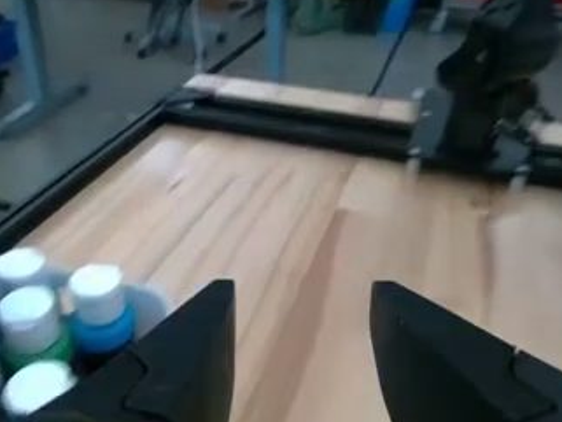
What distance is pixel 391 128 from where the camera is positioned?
0.68 m

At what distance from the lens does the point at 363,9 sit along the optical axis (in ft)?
12.98

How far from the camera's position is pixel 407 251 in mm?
500

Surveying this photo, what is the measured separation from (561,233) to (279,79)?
2.05 metres

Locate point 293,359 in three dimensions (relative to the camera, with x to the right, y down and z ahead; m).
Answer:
(0.008, 0.102, 0.389)

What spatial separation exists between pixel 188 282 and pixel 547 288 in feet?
0.95

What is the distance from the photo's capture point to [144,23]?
4171 mm

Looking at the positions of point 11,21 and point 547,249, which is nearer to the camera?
point 547,249

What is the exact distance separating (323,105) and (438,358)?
72.1 cm

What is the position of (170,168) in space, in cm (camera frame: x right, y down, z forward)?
(-12.1, -4.6, 61.4)

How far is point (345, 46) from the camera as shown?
3.85 metres

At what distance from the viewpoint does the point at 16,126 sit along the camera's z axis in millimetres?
2653

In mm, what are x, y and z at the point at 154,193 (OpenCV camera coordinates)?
(-128, -18, 570)

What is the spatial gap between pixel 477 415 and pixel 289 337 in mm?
347

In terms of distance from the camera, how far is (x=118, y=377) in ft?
0.22

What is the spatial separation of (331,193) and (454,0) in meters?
4.18

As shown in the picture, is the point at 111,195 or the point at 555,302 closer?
the point at 555,302

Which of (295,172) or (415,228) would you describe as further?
(295,172)

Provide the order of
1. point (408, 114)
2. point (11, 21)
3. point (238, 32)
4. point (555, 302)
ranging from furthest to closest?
1. point (238, 32)
2. point (11, 21)
3. point (408, 114)
4. point (555, 302)

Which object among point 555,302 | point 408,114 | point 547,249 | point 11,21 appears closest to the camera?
point 555,302

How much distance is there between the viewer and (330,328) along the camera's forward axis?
16.43 inches

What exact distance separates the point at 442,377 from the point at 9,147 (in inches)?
108.49

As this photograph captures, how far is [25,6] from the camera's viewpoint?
8.501 feet
